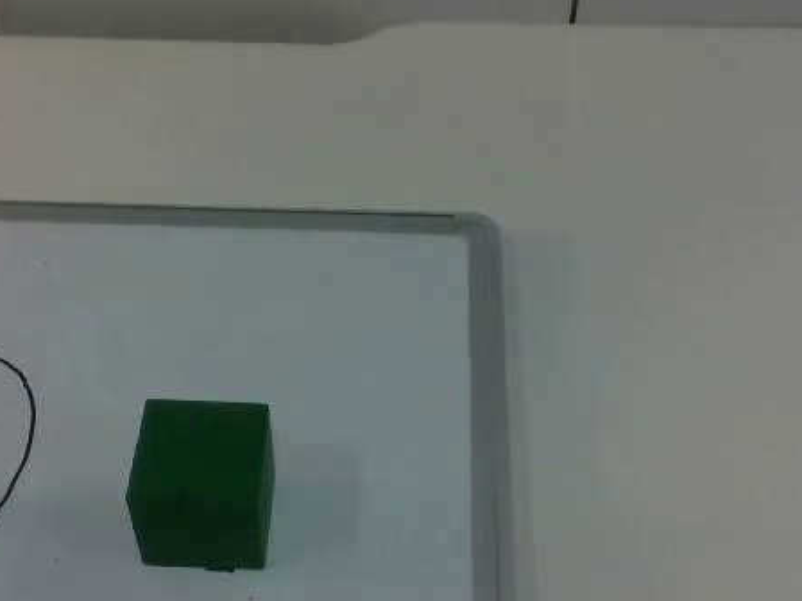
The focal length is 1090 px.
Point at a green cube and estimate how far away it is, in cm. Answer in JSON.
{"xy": [199, 492], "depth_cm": 40.2}
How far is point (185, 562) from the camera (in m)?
0.434
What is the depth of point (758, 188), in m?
0.591
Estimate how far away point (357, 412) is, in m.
0.491
